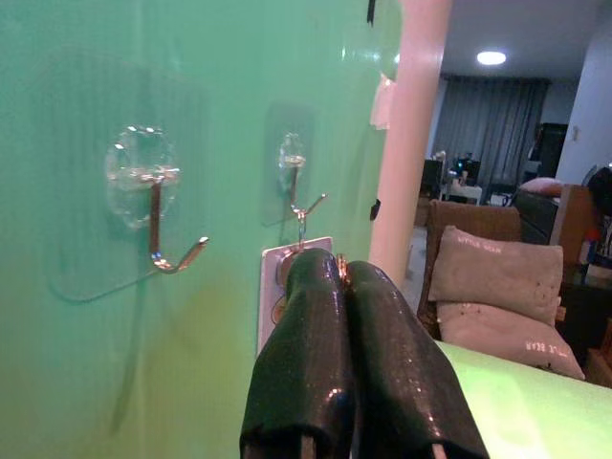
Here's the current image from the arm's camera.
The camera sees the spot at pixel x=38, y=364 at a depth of 9.7 centimeters.
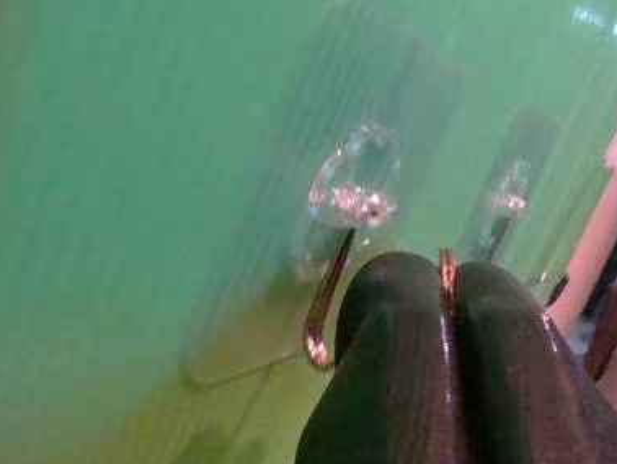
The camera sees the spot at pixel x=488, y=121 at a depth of 15.5 centimeters.
